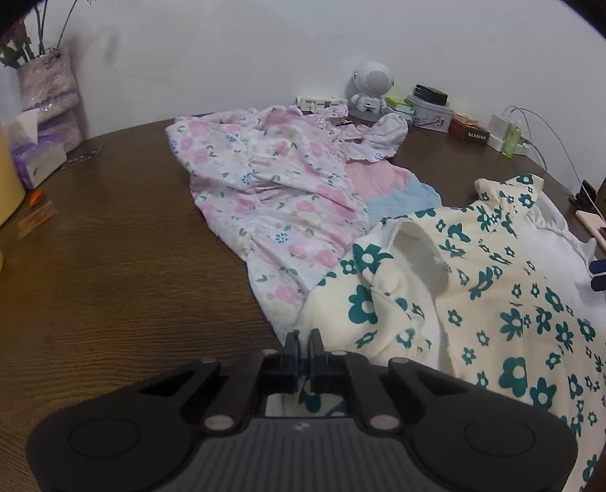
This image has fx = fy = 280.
How much more distant from the viewpoint is point (345, 114) than point (238, 209), in mm?
=> Approximately 163 millimeters.
point (488, 150) or point (232, 168) nearer to camera
=> Point (232, 168).
I'd like the distance from the camera to point (421, 155). Answer in mm.
=> Approximately 413 millimeters.
